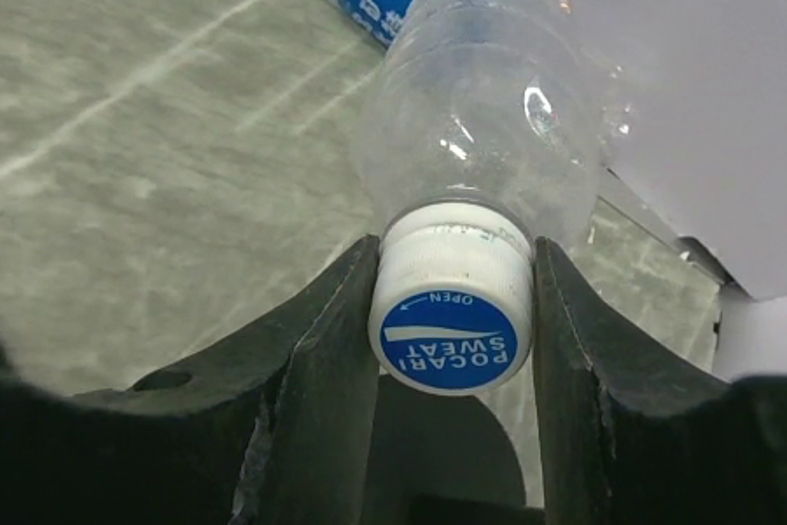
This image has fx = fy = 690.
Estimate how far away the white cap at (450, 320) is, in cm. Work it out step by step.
True size ≈ 3.7 cm
Opposite edges: (449, 394), (452, 204)
Apparent size = √((452 − 449)² + (394 − 204)²) = 190 px
Distance = focal length × true size / apparent size = 690 × 3.7 / 190 = 13.4 cm
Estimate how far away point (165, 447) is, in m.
0.05
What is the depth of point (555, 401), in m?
0.09
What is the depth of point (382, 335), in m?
0.13
